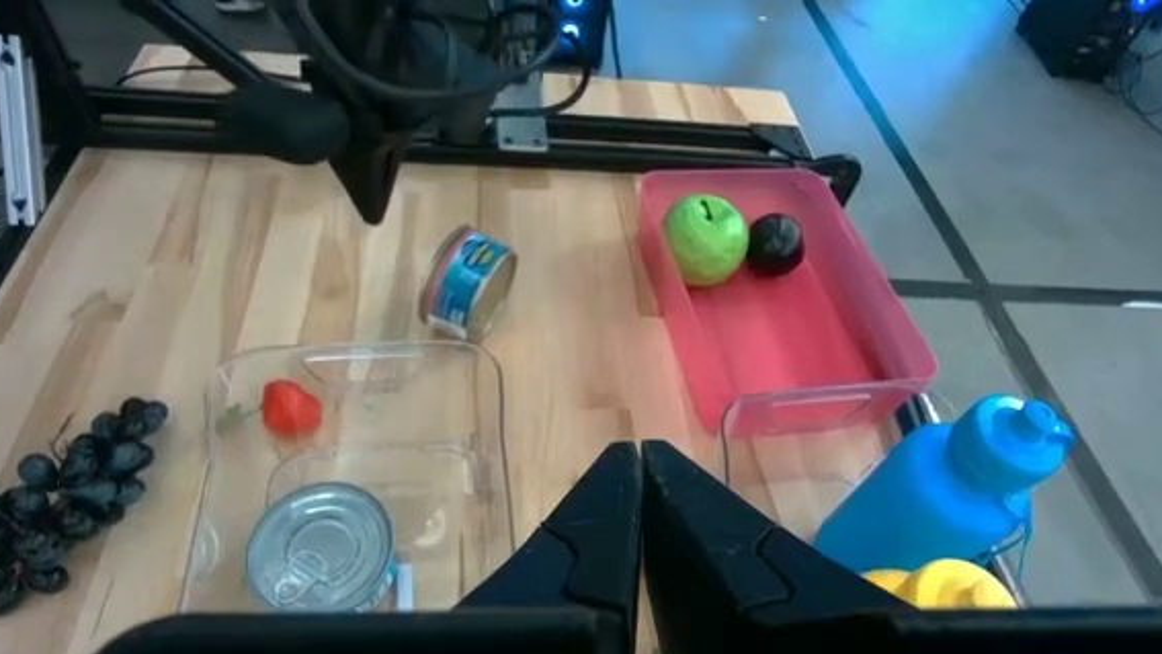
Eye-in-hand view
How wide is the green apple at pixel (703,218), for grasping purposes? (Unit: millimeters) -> 71 millimeters or so.
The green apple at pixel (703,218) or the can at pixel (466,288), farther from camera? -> The green apple, I'd say.
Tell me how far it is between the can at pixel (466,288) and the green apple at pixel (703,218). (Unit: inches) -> It comes to 8.6 inches.
